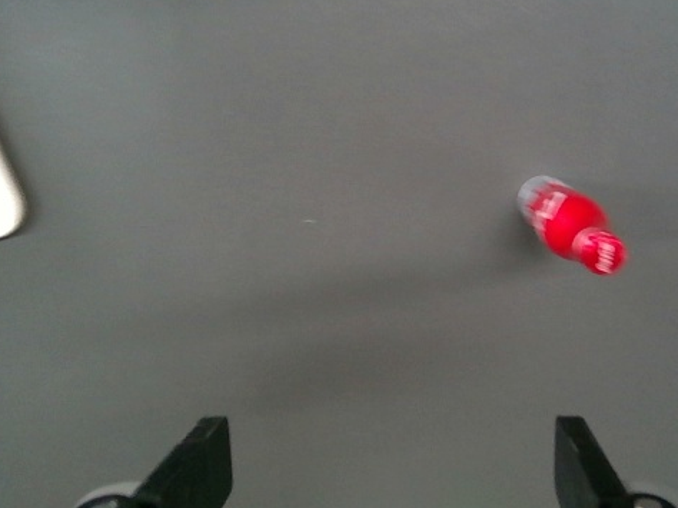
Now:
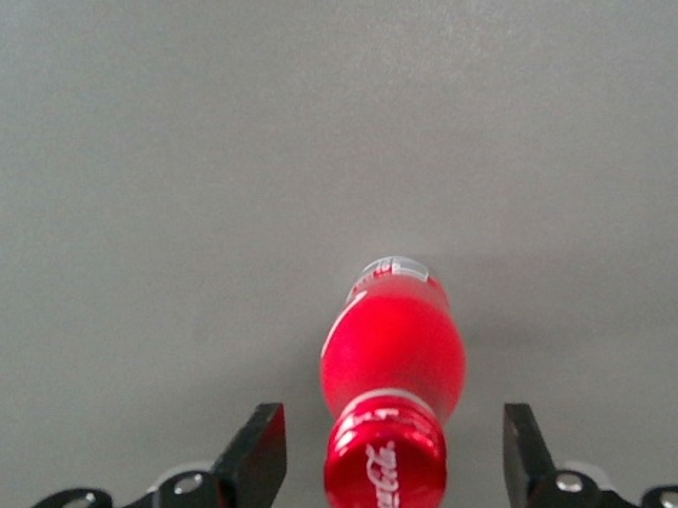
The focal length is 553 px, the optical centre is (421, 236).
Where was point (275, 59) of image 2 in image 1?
[503, 64]
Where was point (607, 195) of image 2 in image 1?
[671, 167]
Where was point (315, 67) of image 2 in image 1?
[524, 72]
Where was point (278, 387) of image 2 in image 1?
[470, 247]
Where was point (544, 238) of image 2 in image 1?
[631, 186]
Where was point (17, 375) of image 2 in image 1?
[331, 220]
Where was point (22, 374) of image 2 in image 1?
[333, 220]
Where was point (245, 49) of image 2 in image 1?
[487, 56]
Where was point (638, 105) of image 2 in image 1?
out of view
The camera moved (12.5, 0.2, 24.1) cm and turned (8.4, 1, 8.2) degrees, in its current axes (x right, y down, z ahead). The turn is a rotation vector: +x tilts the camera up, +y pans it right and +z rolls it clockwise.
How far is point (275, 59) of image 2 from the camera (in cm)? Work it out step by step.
Same point in image 1: (503, 64)
Lens distortion: small
Without the rotation = (503, 64) rotated by (-8.4, -1, -8.2) degrees = (472, 141)
Disparity in x = 472 − 275 = 197 px
Pixels from centre = 472 − 421 = 51 px
Depth = (focal length × move right − pixels from centre × move ahead) ÷ disparity = (553 × 12.5 − 51 × 24.1) ÷ 197 = (6912.5 − 1229.1) ÷ 197 = 5683.4 ÷ 197 = 28.8 cm
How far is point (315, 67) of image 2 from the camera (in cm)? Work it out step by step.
Same point in image 1: (524, 72)
Lens distortion: small
Without the rotation = (524, 72) rotated by (-8.4, -1, -8.2) degrees = (493, 145)
Disparity in x = 493 − 315 = 178 px
Pixels from centre = 493 − 421 = 72 px
Depth = (focal length × move right − pixels from centre × move ahead) ÷ disparity = (553 × 12.5 − 72 × 24.1) ÷ 178 = (6912.5 − 1735.2) ÷ 178 = 5177.3 ÷ 178 = 29.1 cm
